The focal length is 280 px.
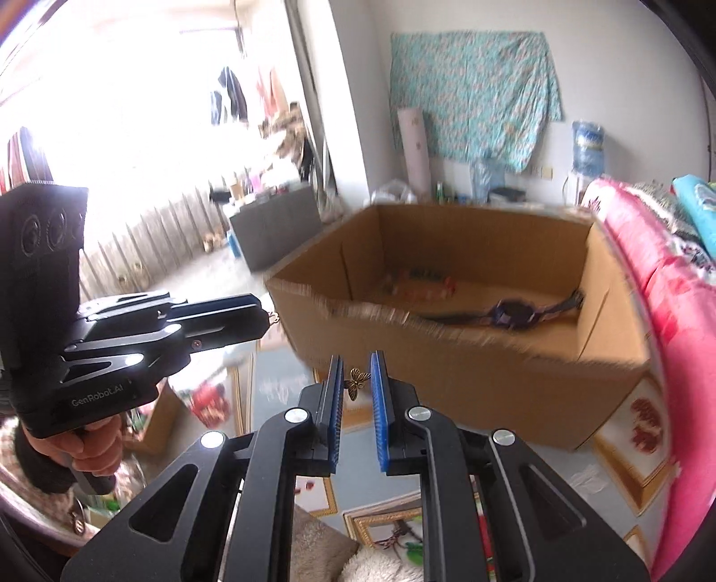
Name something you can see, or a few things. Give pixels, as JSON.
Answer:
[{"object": "butterfly charm", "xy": [356, 383]}]

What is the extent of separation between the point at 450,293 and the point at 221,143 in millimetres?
2726

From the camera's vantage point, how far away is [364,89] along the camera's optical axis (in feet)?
5.14

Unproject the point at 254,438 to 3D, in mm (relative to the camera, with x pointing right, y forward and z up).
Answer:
(-29, 69, -42)

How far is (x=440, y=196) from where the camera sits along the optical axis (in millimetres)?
2027

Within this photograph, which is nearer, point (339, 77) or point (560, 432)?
point (560, 432)

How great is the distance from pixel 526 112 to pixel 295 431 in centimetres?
225.8

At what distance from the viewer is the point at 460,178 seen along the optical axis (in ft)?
6.52

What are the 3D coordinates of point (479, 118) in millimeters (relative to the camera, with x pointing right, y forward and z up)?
(933, 1600, 1333)

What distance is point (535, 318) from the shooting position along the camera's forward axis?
0.27 m

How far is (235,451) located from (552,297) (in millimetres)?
380

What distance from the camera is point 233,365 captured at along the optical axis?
1.022ft

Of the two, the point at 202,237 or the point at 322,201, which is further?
the point at 202,237

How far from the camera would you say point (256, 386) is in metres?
0.28

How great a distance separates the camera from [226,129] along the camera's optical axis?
2.11 m

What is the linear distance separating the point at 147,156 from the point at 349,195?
1.82 meters

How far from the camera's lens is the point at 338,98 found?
153.3 cm
